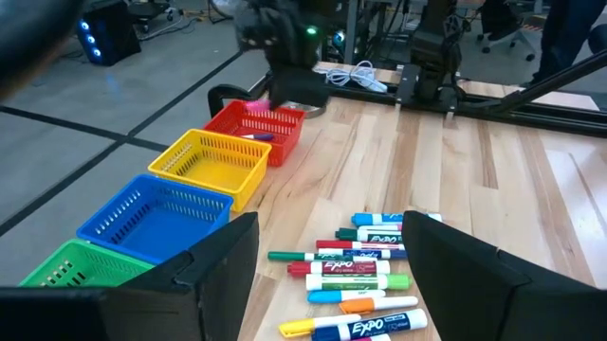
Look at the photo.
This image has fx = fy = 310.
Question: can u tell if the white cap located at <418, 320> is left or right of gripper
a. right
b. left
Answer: a. right

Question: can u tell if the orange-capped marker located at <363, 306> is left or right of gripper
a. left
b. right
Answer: b. right

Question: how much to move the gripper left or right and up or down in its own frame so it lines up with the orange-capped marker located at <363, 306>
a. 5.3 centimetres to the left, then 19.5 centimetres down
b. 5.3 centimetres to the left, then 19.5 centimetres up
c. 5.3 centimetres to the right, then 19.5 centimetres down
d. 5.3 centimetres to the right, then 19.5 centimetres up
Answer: c. 5.3 centimetres to the right, then 19.5 centimetres down

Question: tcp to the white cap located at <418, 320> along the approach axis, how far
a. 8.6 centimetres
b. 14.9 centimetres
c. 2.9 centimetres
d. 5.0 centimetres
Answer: b. 14.9 centimetres

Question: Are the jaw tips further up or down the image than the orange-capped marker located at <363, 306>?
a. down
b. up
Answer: b. up

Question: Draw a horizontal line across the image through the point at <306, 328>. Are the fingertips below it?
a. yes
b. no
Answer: b. no

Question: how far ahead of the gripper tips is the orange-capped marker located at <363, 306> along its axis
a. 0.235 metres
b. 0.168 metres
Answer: b. 0.168 metres

